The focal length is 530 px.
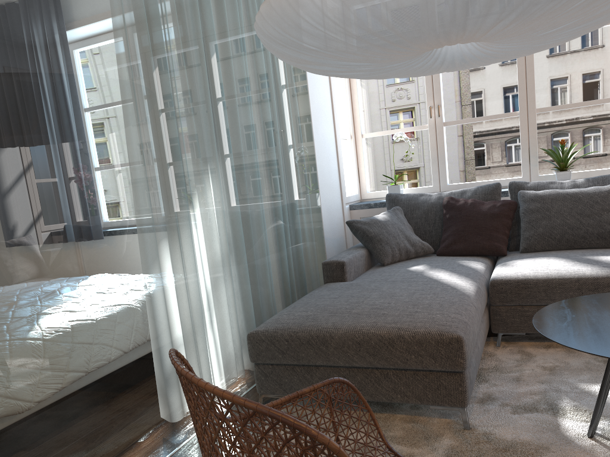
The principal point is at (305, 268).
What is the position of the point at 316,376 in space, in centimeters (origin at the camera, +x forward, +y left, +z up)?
(231, -5, -48)

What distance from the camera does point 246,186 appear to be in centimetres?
284

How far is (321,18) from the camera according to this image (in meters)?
1.60

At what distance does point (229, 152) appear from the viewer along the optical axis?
2690 millimetres

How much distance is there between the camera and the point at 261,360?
239 cm

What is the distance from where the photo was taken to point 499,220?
3465 mm

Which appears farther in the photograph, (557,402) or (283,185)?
(283,185)

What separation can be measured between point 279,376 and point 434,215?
6.28 ft

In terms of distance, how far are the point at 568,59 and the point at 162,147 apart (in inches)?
2295

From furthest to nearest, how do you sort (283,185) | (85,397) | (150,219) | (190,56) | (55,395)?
1. (283,185)
2. (190,56)
3. (150,219)
4. (85,397)
5. (55,395)

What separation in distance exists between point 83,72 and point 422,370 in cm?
168

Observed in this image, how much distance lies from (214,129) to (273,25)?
0.90 meters

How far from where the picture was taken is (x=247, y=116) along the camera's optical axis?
2.87 metres

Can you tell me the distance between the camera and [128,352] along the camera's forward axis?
1.98 m

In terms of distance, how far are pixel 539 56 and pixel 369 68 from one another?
58.7m

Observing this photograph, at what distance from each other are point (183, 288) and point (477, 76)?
2377 inches

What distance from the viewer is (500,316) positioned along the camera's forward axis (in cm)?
289

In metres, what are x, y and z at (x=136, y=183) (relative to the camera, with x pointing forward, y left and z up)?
(2.05, 0.66, 0.33)

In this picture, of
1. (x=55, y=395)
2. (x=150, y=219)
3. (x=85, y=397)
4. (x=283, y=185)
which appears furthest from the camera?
(x=283, y=185)

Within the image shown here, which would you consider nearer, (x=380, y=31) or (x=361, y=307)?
(x=380, y=31)

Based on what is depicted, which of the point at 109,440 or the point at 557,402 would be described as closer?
the point at 109,440

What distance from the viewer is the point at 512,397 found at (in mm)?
2313

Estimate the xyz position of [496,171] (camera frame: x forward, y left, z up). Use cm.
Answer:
(5652, -2055, 1042)
